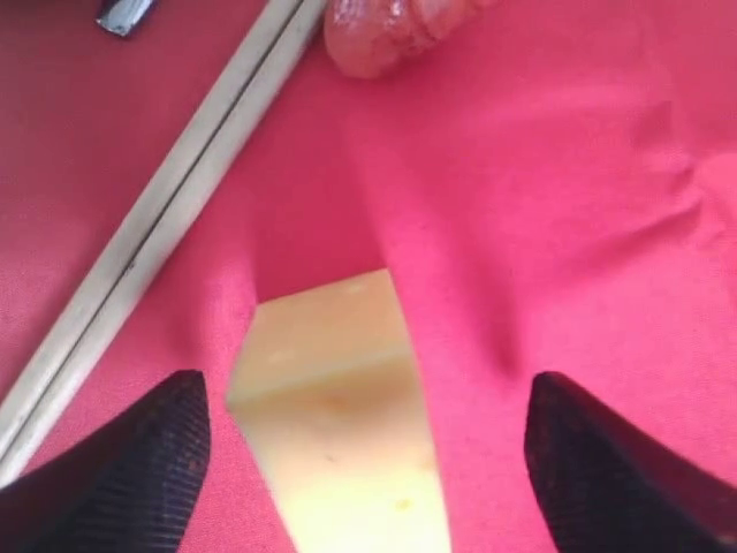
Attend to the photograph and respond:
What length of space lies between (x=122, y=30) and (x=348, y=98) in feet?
0.19

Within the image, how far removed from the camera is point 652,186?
139 mm

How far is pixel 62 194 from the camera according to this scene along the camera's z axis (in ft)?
0.47

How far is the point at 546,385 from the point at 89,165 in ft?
0.39

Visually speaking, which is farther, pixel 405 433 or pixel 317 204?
pixel 317 204

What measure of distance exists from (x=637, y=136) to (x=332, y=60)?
0.255 ft

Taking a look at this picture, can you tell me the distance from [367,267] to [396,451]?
0.159 ft

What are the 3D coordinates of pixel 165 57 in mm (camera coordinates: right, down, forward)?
(-51, -50, 145)

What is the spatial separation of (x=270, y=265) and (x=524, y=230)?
0.207 feet

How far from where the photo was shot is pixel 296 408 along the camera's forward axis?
95 mm

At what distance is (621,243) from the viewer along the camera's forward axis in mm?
138

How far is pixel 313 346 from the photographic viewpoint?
10.3 centimetres

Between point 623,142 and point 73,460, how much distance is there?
0.435 ft

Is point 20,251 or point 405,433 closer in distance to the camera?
point 405,433

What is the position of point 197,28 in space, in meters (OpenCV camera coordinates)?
(-0.043, -0.058, 0.146)

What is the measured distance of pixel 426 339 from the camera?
13.8 cm

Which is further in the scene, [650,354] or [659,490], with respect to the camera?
[650,354]

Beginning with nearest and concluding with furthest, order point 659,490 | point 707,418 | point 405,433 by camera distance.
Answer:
point 659,490
point 405,433
point 707,418

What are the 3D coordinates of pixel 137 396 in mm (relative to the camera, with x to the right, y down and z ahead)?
(-55, 35, 138)

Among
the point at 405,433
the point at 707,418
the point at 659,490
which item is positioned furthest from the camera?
the point at 707,418

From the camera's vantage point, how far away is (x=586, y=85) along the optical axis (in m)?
0.14

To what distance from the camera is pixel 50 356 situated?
13.5cm

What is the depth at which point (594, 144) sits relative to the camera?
0.461ft
